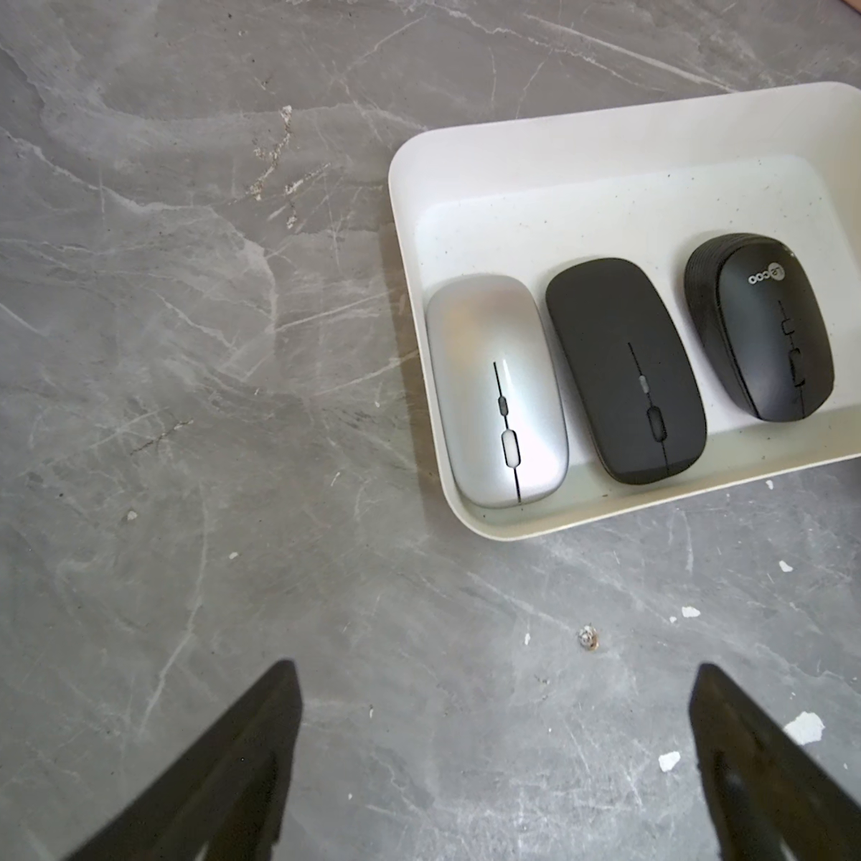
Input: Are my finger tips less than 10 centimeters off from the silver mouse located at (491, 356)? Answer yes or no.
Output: no
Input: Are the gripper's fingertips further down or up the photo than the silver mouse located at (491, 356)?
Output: The gripper's fingertips are further down in the photo.
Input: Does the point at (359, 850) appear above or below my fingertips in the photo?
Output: The point at (359, 850) appears below the fingertips in the photo.
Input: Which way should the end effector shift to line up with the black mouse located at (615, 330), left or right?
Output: Right for the black mouse located at (615, 330).
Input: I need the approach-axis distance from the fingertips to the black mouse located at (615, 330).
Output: 6.6 inches along the approach axis.
